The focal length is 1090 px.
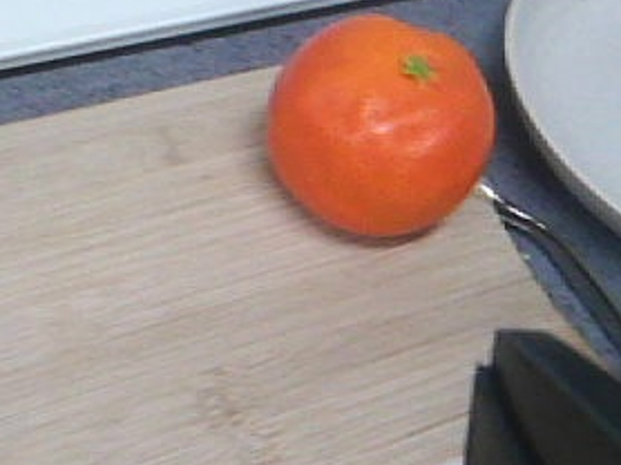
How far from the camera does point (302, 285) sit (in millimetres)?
353

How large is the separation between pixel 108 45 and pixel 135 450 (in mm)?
168

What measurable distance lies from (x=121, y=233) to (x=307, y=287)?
62 mm

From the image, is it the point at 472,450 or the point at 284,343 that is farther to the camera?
the point at 284,343

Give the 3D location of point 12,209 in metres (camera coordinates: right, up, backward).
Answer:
(-0.095, 0.007, -0.344)

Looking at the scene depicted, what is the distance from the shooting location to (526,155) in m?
0.424

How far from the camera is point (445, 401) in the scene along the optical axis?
0.337 meters

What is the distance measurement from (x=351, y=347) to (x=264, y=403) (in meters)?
0.035

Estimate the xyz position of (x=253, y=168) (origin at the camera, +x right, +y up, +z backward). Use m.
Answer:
(-0.020, 0.022, -0.378)

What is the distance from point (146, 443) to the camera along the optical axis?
1.009 ft

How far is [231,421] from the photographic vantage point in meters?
0.317

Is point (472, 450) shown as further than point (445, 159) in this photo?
No

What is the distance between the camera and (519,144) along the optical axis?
16.85 inches

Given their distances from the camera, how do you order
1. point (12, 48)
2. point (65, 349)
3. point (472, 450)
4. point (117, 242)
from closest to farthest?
1. point (472, 450)
2. point (65, 349)
3. point (117, 242)
4. point (12, 48)

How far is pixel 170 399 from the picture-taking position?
317 mm

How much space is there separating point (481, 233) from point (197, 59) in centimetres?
12.8

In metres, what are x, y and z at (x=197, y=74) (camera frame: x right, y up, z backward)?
(-0.043, 0.061, -0.418)

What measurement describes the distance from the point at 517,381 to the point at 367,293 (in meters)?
0.247

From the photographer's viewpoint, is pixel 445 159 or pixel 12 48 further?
pixel 12 48

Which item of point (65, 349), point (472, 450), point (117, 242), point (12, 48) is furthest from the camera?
point (12, 48)

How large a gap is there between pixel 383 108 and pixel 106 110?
0.103 meters

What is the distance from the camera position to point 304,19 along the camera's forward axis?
0.449 m

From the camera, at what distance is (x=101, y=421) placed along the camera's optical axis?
30.8 centimetres
